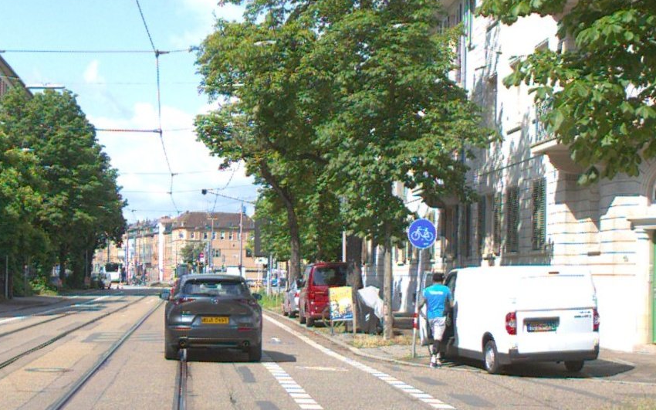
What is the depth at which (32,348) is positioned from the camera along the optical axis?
25.0 m

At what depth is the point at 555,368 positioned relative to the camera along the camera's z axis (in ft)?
76.9

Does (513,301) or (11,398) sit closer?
(11,398)

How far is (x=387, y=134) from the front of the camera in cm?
3104

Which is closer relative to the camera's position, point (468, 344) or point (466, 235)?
point (468, 344)

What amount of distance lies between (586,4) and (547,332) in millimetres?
10185

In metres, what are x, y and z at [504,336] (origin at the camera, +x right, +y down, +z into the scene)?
(3.15, 2.25, 22.64)

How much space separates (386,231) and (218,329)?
31.9ft

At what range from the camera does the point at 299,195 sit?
53.2m

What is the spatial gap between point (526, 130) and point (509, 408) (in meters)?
18.8

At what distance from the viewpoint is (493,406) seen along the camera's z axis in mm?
15657

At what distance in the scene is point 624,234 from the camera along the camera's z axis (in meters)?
27.3

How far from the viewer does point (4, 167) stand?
70348 millimetres

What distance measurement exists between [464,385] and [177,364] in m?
5.38

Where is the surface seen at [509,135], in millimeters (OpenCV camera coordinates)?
(5027, -1823, 35390)

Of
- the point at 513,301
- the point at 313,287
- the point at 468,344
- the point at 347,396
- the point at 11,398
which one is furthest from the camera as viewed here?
the point at 313,287

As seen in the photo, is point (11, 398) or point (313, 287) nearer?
point (11, 398)

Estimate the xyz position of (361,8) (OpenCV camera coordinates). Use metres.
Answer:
(0.79, -4.54, 30.81)

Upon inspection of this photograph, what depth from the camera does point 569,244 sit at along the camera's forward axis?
30098mm

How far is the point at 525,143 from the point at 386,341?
7.19 meters

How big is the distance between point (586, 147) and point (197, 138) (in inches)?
1603

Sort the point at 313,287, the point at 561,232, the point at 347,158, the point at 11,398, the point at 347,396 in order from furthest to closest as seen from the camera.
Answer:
the point at 313,287 → the point at 347,158 → the point at 561,232 → the point at 347,396 → the point at 11,398

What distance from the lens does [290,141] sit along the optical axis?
36920 mm
